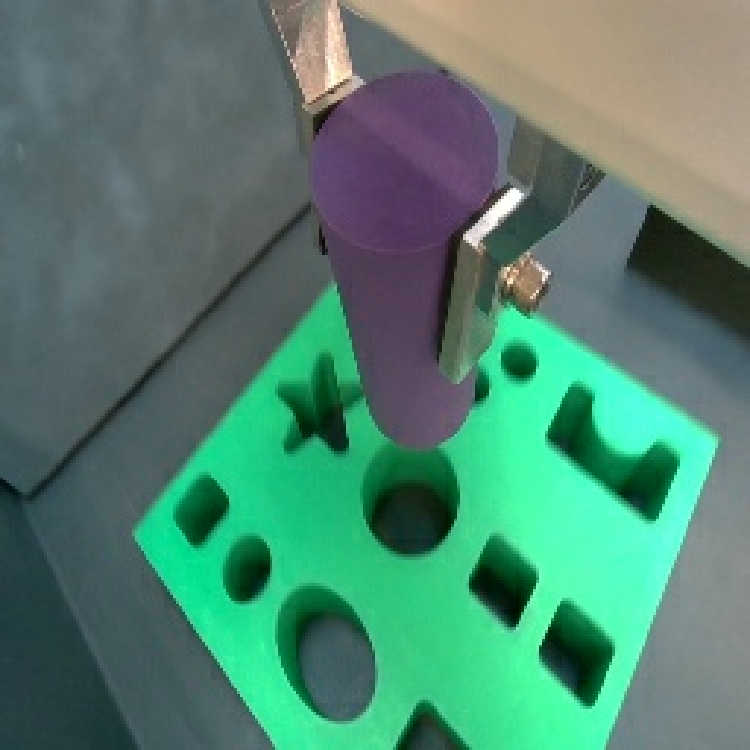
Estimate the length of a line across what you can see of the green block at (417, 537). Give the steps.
Actual size ≈ 24.5 cm
Edge pixels: (195, 455), (649, 623)
Size in the image = sqrt((649 - 195)^2 + (623 - 455)^2) = 484 px
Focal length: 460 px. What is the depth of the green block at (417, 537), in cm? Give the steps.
Distance from the camera = focal length * actual size / size in the image = 460 * 24.5 / 484 = 23.3 cm
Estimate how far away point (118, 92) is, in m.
0.34
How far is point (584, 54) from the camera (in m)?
0.06
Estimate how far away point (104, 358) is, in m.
0.34
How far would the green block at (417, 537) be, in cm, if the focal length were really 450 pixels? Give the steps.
Distance from the camera = focal length * actual size / size in the image = 450 * 24.5 / 484 = 22.8 cm
